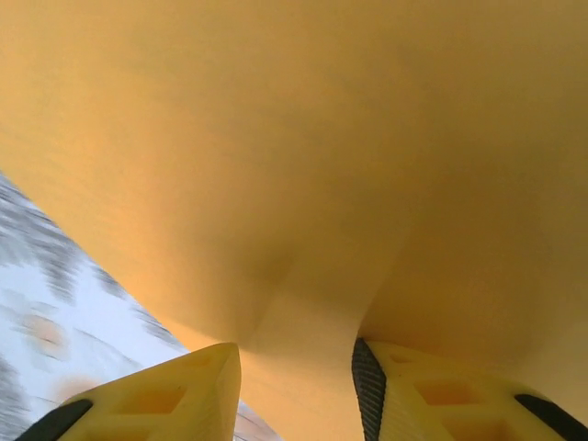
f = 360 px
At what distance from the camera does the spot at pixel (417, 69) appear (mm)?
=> About 64 mm.
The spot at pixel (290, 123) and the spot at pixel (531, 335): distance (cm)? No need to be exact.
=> Roughly 7 cm.
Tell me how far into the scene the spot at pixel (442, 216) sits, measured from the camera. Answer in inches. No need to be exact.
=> Around 3 in.
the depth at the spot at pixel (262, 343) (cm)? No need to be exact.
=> Somewhere near 10 cm.
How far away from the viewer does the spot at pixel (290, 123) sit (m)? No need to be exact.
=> Close to 0.07 m.
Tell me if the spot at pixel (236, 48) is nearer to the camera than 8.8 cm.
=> yes
